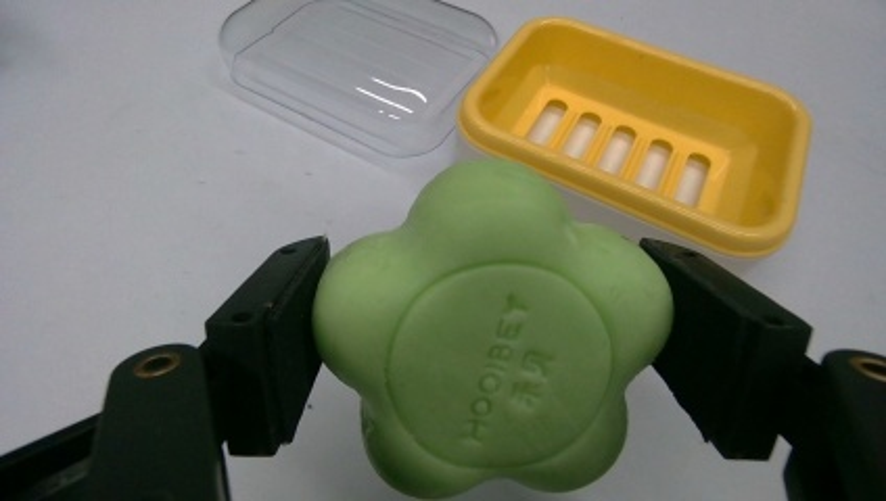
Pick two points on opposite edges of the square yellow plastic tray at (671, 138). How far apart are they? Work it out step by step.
Physical span ≈ 12.9 cm
Edge pixels: (491, 62), (799, 191)
Apparent span = √((799 - 491)² + (191 - 62)²) = 334 px
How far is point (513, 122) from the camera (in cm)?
21.3
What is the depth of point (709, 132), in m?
0.209
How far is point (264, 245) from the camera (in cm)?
18.7
